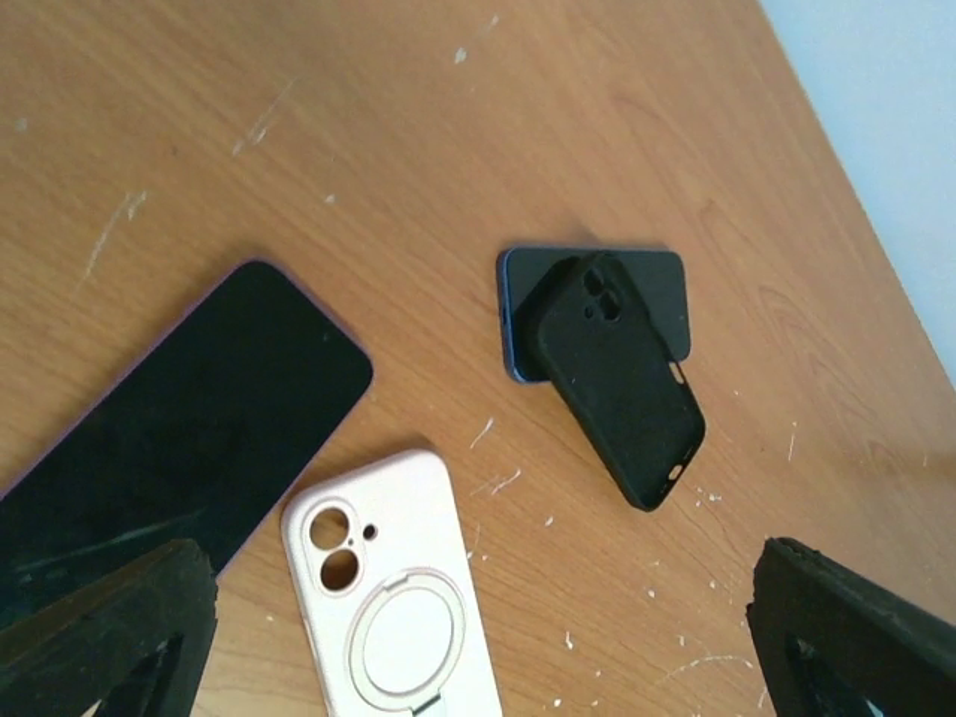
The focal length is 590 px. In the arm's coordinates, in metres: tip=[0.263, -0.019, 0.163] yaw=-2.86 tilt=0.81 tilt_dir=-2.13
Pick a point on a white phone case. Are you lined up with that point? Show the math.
White phone case: pixel (399, 649)
Spot straight below the gripper: (234, 482)
Error right in the picture ≈ 0.068 m
Error up in the picture ≈ -0.075 m
Picture right, in the arm's axes = (cos(yaw), sin(yaw)) = (cos(-2.86), sin(-2.86)) = (-0.961, -0.278)
Picture up, in the arm's axes = (-sin(yaw), cos(yaw)) = (0.278, -0.961)
Move = error right × picture right + error up × picture up = 0.068 × (-0.961, -0.278) + (-0.075) × (0.278, -0.961) = (-0.086, 0.053) m
New position = tip + move = (0.263, -0.019) + (-0.086, 0.053) = (0.177, 0.034) m
Distance to move = √((-0.086)² + 0.053²) = 0.101 m
Lined up (within 0.02 m)? 0.101 ≥ 0.02, so no
